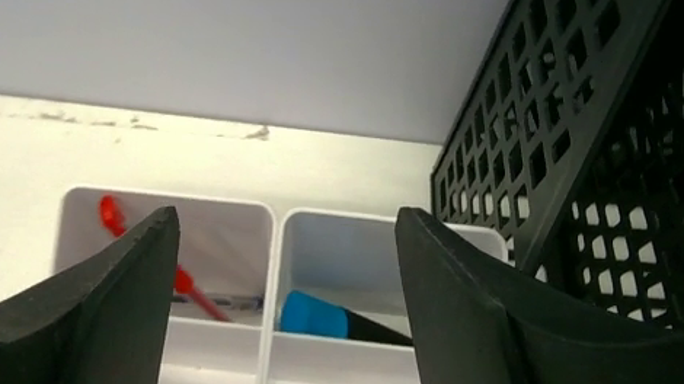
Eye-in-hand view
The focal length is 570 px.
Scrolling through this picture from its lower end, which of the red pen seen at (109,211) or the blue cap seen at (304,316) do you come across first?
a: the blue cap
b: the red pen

a

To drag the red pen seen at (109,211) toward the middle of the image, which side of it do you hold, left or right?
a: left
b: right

b

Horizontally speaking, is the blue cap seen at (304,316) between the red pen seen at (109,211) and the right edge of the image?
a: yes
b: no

a

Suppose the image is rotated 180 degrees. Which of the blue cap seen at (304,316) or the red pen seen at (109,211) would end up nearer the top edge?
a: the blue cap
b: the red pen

a

